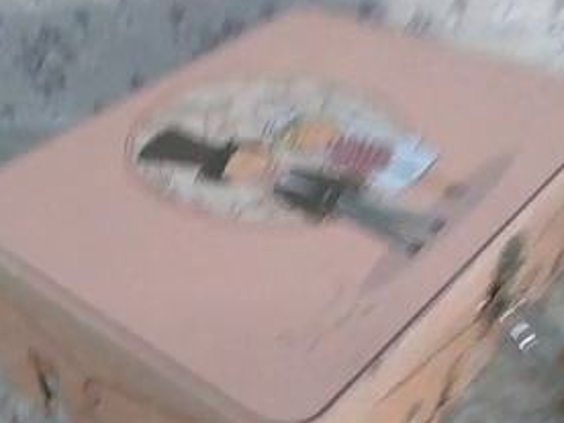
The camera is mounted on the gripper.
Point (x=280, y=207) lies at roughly 11.7 inches from the camera.
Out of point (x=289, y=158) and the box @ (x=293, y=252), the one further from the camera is point (x=289, y=158).
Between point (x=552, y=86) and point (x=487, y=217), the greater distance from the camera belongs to point (x=552, y=86).
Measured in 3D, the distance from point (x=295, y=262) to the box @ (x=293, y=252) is 0.2 inches.
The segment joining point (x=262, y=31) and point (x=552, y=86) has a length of 5.5 inches.
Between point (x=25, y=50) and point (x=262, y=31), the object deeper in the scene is point (x=25, y=50).
